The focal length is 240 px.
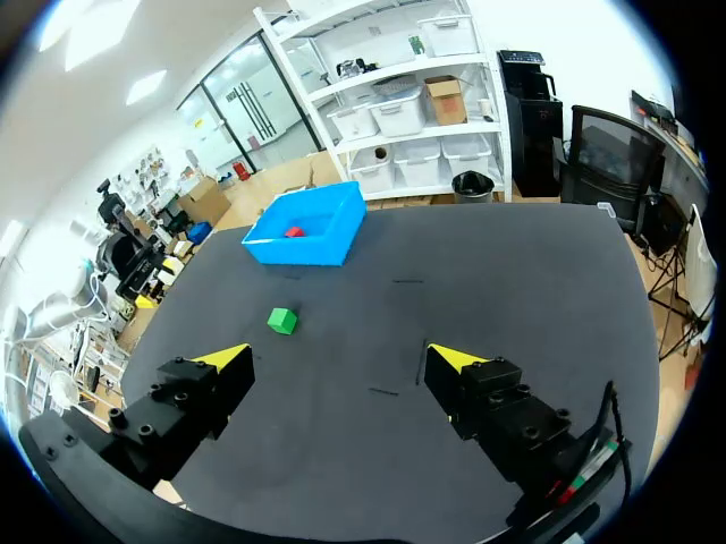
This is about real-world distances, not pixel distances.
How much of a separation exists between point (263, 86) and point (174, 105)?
75.39 inches

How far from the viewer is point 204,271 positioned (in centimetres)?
62.5

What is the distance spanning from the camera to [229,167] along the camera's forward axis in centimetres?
385.7

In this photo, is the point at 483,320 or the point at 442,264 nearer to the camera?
the point at 483,320

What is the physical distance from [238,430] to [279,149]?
3970 mm

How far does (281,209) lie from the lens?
1.861 ft

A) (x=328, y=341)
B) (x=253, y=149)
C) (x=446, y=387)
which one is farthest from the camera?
(x=253, y=149)

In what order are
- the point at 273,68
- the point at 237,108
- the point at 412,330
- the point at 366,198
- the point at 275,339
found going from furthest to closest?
the point at 237,108 > the point at 273,68 > the point at 366,198 > the point at 275,339 > the point at 412,330

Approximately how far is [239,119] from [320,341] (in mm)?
4118

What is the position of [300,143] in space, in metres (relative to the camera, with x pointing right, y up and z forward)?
(-0.763, 1.883, 3.334)

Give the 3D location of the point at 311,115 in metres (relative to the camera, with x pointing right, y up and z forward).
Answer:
(-0.240, 0.950, 1.297)

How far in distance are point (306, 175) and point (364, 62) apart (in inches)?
68.25

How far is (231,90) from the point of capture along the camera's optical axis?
267.5 cm

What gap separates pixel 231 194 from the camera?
3.700m

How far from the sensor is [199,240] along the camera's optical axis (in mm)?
2850

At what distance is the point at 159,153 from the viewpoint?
10.829 ft

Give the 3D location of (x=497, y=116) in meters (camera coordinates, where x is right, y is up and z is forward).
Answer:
(0.851, 0.856, 0.987)

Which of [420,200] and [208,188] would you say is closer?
[420,200]

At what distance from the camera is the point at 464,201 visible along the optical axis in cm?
117.6

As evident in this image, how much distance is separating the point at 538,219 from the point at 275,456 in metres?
0.531

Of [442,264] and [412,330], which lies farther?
[442,264]

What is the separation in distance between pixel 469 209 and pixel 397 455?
0.397 meters

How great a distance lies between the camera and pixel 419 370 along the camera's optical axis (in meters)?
0.248
